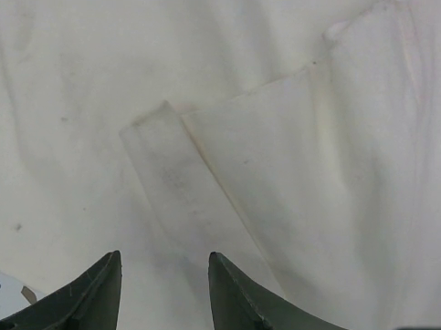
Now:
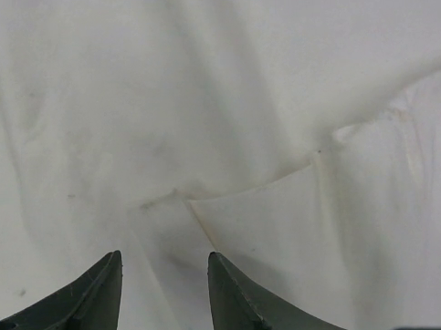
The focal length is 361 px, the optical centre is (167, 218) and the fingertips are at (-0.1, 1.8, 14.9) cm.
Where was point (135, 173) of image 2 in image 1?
[127, 91]
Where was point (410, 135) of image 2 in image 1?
[407, 26]
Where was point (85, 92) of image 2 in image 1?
[77, 10]
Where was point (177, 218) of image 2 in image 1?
[169, 134]
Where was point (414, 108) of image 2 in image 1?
out of view
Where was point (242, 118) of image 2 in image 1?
[233, 24]
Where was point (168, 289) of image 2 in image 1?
[162, 214]
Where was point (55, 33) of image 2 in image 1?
out of view
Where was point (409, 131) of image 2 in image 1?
[406, 22]
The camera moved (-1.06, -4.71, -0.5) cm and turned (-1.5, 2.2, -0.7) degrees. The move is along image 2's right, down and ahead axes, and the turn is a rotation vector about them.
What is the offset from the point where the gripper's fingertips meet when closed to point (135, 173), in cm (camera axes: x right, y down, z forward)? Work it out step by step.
In image 1: (127, 91)
Lens distortion: small
Corrected for the turn = (127, 91) rotated by (1.5, -2.2, 0.7) degrees = (114, 79)
Parallax in y = 79 - 173 = -94 px
Pixels from centre = 79 - 218 = -139 px
Depth = (focal length * move down - pixels from centre * move ahead) / parallax = (361 * (-4.71) - (-139) * (-0.5)) / (-94) = (-1700.31 - 69.5) / (-94) = -1769.81 / (-94) = 18.8 cm
Right of the camera = (x - centre x) * depth / focal length = (135 - 167) * 18.8 / 361 = -1.7 cm
Down from the camera = (y - centre y) * depth / focal length = (173 - 218) * 18.8 / 361 = -2.3 cm
From the fingertips = (right, down, depth) - fingertips = (-1.7, -2.3, 18.8) - (-0.1, 1.8, 14.9) = (-1.6, -4.1, 3.9) cm
If I closed now, would that point be between the fingertips? no
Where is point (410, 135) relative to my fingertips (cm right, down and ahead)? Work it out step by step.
In image 1: (407, 26)
Lens distortion: small
Corrected for the turn = (407, 26) rotated by (1.5, -2.2, 0.7) degrees = (393, 21)
Parallax in y = 21 - 135 = -114 px
Pixels from centre = 21 - 218 = -197 px
Depth = (focal length * move down - pixels from centre * move ahead) / parallax = (361 * (-4.71) - (-197) * (-0.5)) / (-114) = (-1700.31 - 98.5) / (-114) = -1798.81 / (-114) = 15.8 cm
Right of the camera ~ 10.8 cm
Down from the camera ~ -3.7 cm
From the fingertips = (right, down, depth) - fingertips = (10.8, -3.7, 15.8) - (-0.1, 1.8, 14.9) = (10.9, -5.5, 0.9) cm
If I closed now, would that point be between the fingertips? no
